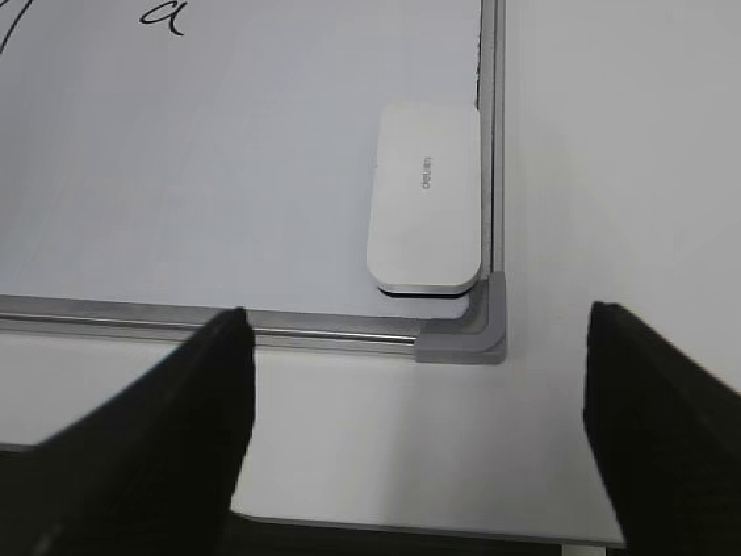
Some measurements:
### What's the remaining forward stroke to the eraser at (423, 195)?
Around 23 centimetres to go.

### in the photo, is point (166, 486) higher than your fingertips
No.

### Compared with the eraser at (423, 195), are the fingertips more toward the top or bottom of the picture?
The fingertips are closer to the bottom edge than the eraser at (423, 195).

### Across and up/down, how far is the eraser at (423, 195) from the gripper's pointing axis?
The gripper should go 1 centimetre to the right and 7 centimetres down.

